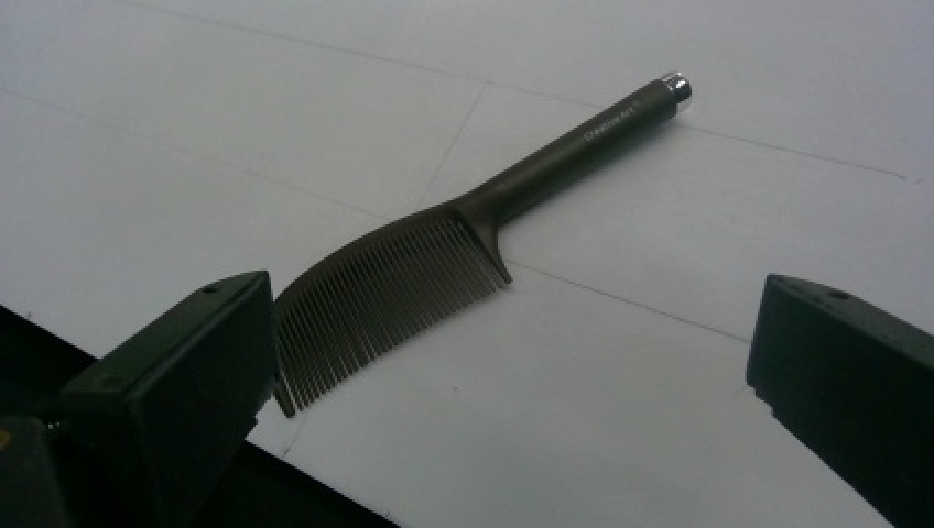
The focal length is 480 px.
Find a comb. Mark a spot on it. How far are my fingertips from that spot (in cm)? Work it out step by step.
Where the fingertips would meet: at (504, 291), depth ≈ 11.2 cm
Comb: at (441, 258), depth ≈ 20.6 cm
Forward = object depth − fingertip depth = 20.6 − 11.2 = 9.4 cm
Right of the fingertips ≈ -1.9 cm
Down from the fingertips ≈ -0.9 cm
Distance = √(forward² + right² + down²) = √(9.4² + (-1.9)² + (-0.9)²) = 9.6 cm
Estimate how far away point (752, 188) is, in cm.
20.6
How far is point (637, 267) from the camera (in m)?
0.198
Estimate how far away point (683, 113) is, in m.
0.227
